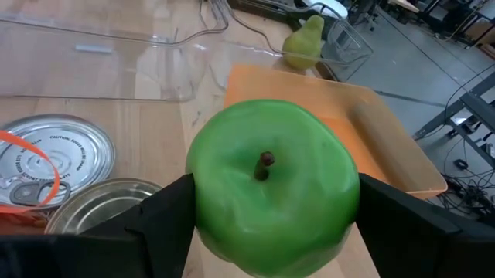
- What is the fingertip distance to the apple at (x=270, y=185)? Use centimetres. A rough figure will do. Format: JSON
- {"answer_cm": 2}
